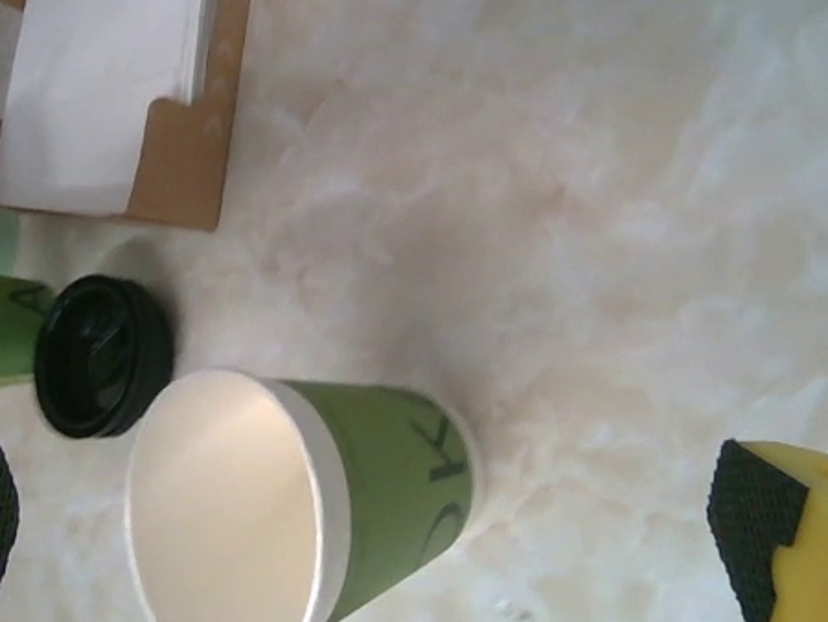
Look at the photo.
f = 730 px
If the gripper's lateral error is its position minus the black lid's, with rightward positive in the camera view, is that error positive or negative?
A. negative
B. positive

B

Would nudging the black lid rightward in the camera's view give it more room from the cup?
A. no
B. yes

A

If this photo were rotated 180 degrees, which would then sit nearer the bottom edge, the cup or the black lid?
A. the black lid
B. the cup

A

Moving at the same steady speed straight from the camera, which could the gripper reach first, the black lid or the cup?
A. the black lid
B. the cup

B

Which half of the picture (left or right) would you mask so that the cup disappears?
A. right
B. left

B

If the image were displayed upside down on a monitor, which of the cup or the black lid would a viewer see further down the screen?
A. the cup
B. the black lid

B

